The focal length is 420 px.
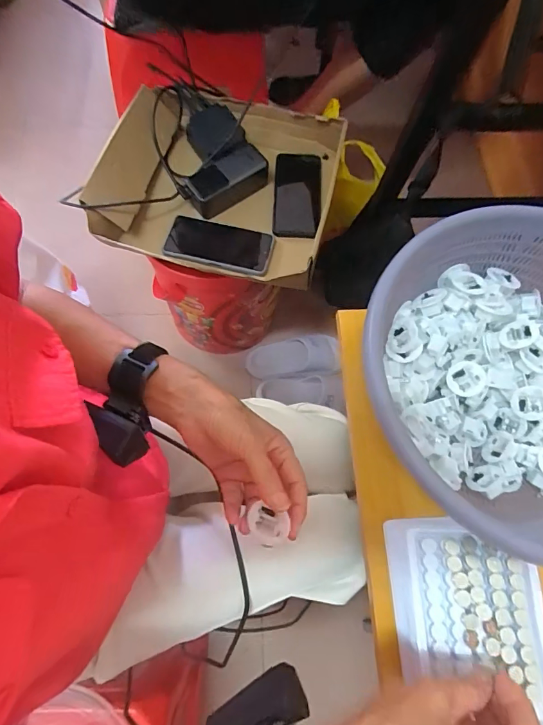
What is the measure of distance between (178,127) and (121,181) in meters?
0.161

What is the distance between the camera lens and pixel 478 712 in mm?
272

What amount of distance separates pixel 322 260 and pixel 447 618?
0.687 m

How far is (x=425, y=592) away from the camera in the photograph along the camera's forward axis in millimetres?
327

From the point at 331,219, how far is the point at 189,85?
377 millimetres

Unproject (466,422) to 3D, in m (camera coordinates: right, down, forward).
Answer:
(0.186, 0.057, 0.407)

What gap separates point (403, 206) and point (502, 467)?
19.07 inches

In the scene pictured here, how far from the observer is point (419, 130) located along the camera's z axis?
623 mm

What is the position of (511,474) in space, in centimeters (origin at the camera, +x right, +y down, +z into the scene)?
(22.1, 10.2, 39.5)

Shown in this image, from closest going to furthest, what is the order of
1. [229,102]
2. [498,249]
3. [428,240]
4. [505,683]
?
[505,683]
[428,240]
[498,249]
[229,102]

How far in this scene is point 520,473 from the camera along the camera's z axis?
1.299ft

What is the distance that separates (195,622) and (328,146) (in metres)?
0.710

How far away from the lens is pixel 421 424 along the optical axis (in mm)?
381

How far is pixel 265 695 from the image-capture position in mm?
300

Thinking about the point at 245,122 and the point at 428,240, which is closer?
the point at 428,240

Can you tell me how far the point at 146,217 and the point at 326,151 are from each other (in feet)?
1.082

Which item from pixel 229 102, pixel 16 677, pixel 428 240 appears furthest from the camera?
pixel 229 102

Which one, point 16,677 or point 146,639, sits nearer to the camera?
point 16,677

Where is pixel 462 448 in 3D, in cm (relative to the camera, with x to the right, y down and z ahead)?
(17.6, 7.8, 39.2)

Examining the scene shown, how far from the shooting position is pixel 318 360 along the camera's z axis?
3.051 feet

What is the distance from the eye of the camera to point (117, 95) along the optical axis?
745mm

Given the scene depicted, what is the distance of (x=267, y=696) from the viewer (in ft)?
0.982

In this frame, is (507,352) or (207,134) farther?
(207,134)
